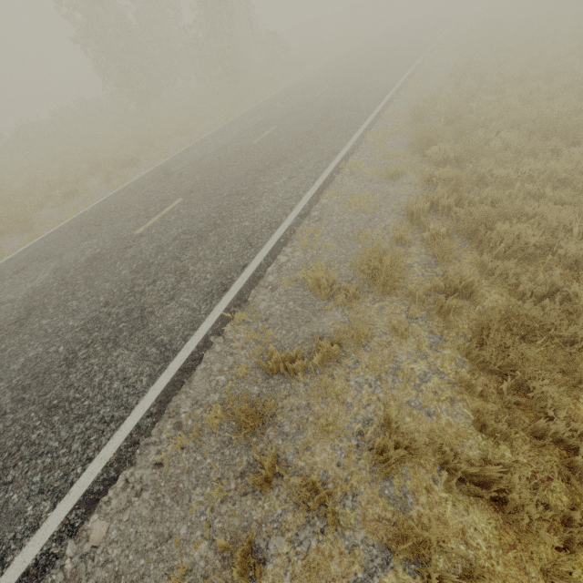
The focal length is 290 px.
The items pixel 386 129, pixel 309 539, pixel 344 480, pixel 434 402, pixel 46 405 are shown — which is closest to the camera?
pixel 309 539

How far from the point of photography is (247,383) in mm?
4055

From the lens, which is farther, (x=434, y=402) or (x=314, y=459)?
(x=434, y=402)

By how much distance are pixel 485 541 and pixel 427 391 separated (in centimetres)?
140

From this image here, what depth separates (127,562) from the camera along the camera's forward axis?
289cm

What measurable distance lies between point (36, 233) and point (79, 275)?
405 cm

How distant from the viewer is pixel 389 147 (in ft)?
29.3

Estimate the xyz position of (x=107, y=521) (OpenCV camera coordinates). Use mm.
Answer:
(-1983, 2484, 3148)

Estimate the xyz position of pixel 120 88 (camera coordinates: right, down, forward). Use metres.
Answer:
(-11.07, -13.13, 18.89)

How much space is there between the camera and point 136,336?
15.8ft

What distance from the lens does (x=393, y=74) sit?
1484 centimetres

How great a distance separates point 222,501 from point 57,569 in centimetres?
171

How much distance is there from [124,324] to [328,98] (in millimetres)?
13431

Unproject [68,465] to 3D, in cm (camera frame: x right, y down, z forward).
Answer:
(-268, 209, 351)

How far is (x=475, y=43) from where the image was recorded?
1667cm

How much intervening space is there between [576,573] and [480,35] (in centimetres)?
2354

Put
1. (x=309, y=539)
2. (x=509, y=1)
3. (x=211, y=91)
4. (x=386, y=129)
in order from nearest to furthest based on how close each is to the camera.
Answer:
(x=309, y=539) < (x=386, y=129) < (x=211, y=91) < (x=509, y=1)

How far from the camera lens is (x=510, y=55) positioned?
13.0 metres

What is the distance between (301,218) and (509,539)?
19.6 ft

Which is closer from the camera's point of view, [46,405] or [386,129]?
[46,405]

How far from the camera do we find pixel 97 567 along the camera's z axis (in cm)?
291

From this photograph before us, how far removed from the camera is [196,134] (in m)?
14.1

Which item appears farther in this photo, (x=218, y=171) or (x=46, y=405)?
(x=218, y=171)
